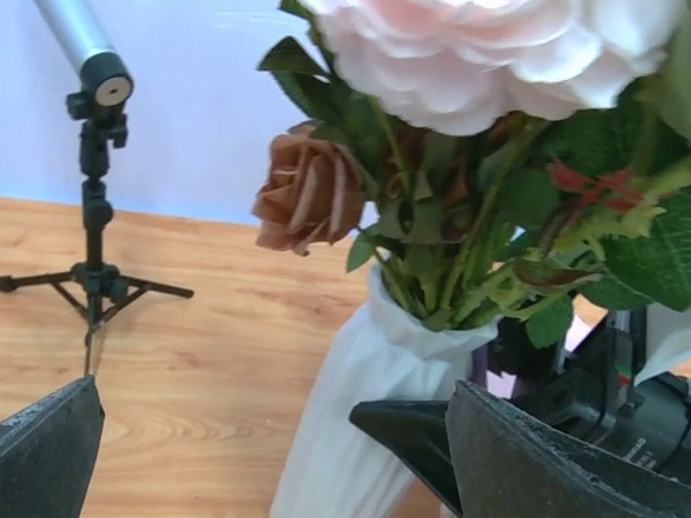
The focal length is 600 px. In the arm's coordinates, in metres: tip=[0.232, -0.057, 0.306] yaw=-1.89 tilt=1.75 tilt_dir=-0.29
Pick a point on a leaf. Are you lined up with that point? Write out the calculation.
Leaf: pixel (547, 325)
Going straight down, the gripper lands: below the image
Error right in the image: about 0.138 m
Error up in the image: about 0.113 m
Image right, in the arm's axes = (cos(yaw), sin(yaw)) = (cos(-1.89), sin(-1.89)) = (-0.314, -0.949)
Image up, in the arm's axes = (-sin(yaw), cos(yaw)) = (0.949, -0.314)
Move = error right * image right + error up * image up = 0.138 * (-0.314, -0.949) + 0.113 * (0.949, -0.314) = (0.064, -0.166) m
New position = tip + move = (0.232, -0.057) + (0.064, -0.166) = (0.296, -0.223) m
Length of the move = sqrt(0.064^2 + (-0.166)^2) = 0.178 m
Lined up (within 0.02 m)? 0.178 >= 0.02, so no
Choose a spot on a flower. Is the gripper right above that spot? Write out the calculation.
Flower: pixel (311, 199)
Going straight down, the gripper lands: below the image
Error right in the image: about 0.011 m
Error up in the image: about 0.089 m
Image right, in the arm's axes = (cos(yaw), sin(yaw)) = (cos(-1.89), sin(-1.89)) = (-0.314, -0.949)
Image up, in the arm's axes = (-sin(yaw), cos(yaw)) = (0.949, -0.314)
Move = error right * image right + error up * image up = 0.011 * (-0.314, -0.949) + 0.089 * (0.949, -0.314) = (0.081, -0.038) m
New position = tip + move = (0.232, -0.057) + (0.081, -0.038) = (0.313, -0.095) m
Length of the move = sqrt(0.081^2 + (-0.038)^2) = 0.089 m
Lined up (within 0.02 m)? 0.089 >= 0.02, so no
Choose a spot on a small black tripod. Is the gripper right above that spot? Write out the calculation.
Small black tripod: pixel (108, 286)
Going straight down, the gripper lands: below the image
Error right in the image: about -0.115 m
Error up in the image: about 0.315 m
Image right, in the arm's axes = (cos(yaw), sin(yaw)) = (cos(-1.89), sin(-1.89)) = (-0.314, -0.949)
Image up, in the arm's axes = (-sin(yaw), cos(yaw)) = (0.949, -0.314)
Move = error right * image right + error up * image up = -0.115 * (-0.314, -0.949) + 0.315 * (0.949, -0.314) = (0.335, 0.010) m
New position = tip + move = (0.232, -0.057) + (0.335, 0.010) = (0.567, -0.047) m
Length of the move = sqrt(0.335^2 + 0.010^2) = 0.335 m
Lined up (within 0.02 m)? 0.335 >= 0.02, so no
